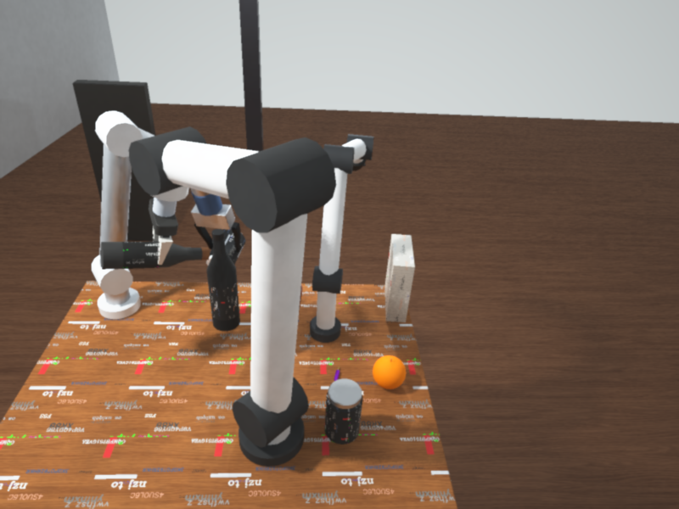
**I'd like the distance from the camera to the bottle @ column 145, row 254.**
about 110 cm

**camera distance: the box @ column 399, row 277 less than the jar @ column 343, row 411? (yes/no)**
no

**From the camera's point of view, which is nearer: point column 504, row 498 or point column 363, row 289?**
point column 363, row 289

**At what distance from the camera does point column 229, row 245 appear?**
about 154 cm

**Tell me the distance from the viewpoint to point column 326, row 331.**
about 136 cm

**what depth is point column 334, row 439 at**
about 110 cm

